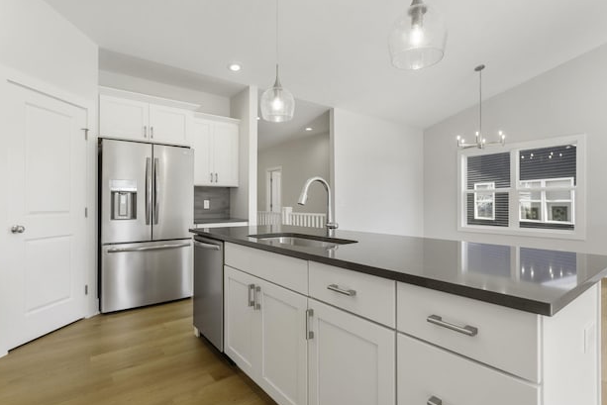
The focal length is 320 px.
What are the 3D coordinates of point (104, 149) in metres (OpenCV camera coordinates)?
(-2.01, -0.54, 3.24)

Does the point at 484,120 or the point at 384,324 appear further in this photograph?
the point at 484,120

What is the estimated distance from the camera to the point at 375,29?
3.58 metres

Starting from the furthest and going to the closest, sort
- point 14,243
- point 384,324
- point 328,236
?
1. point 14,243
2. point 328,236
3. point 384,324

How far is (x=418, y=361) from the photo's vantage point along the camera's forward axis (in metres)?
1.02

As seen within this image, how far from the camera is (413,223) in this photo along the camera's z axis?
698 centimetres

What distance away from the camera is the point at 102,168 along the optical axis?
3.25 meters

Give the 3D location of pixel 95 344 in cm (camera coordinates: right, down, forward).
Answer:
(-168, 114, 260)

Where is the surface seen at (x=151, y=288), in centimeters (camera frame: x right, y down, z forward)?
(-167, 94, 352)

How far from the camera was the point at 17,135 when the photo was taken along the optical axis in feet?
8.26

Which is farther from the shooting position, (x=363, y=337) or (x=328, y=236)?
(x=328, y=236)

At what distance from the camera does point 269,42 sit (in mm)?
3569

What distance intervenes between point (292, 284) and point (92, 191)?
276cm

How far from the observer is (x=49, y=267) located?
2.82m

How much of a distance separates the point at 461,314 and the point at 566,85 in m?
6.22

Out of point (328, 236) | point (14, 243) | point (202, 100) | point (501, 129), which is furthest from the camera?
point (501, 129)

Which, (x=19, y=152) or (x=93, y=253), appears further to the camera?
(x=93, y=253)

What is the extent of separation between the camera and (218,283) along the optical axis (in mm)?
2251

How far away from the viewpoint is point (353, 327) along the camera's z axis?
1.24 meters

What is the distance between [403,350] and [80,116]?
3512mm

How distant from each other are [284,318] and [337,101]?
14.1 feet

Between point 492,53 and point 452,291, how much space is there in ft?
15.9

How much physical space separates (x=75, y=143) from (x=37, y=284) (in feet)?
4.30
